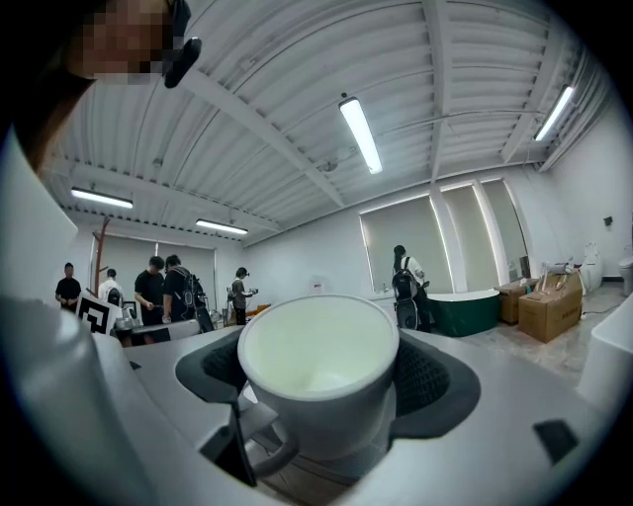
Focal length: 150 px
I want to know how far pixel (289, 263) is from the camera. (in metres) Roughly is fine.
5.05 m.
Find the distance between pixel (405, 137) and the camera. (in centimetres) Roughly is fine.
208 cm.
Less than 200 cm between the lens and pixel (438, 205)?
No.
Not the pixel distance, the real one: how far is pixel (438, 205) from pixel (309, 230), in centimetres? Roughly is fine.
378 cm.
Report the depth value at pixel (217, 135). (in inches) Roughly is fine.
65 in.
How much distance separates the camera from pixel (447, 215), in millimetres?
2941 mm.
